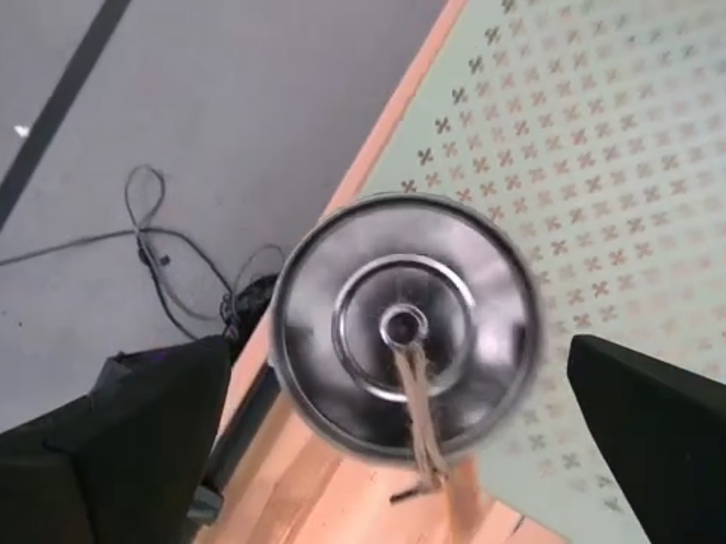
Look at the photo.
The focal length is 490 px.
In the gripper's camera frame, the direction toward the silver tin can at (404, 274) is up.
